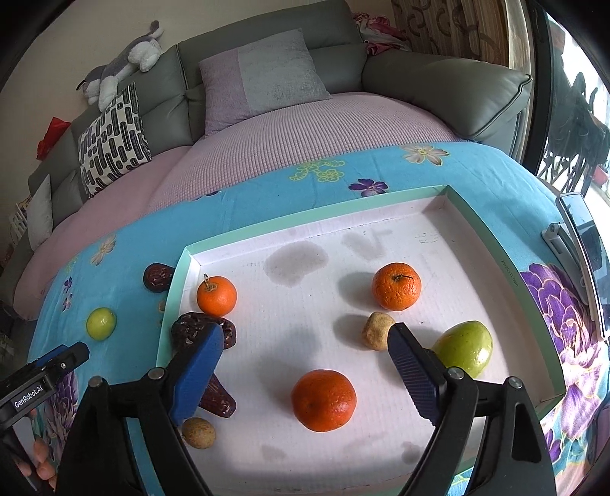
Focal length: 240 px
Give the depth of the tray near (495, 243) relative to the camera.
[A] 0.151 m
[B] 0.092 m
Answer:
A
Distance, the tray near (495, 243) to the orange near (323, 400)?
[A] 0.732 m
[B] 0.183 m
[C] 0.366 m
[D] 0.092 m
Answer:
B
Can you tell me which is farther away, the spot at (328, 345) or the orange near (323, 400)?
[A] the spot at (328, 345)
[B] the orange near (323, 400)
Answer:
A
